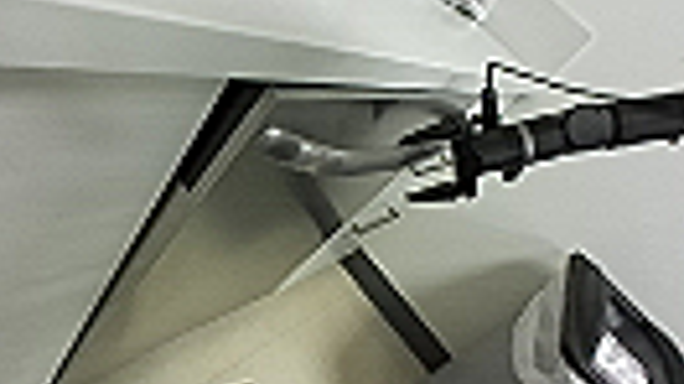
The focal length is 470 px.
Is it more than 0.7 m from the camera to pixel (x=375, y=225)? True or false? True.
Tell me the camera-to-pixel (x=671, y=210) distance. 1.20 m.
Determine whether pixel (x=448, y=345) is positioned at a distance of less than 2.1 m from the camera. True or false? True.
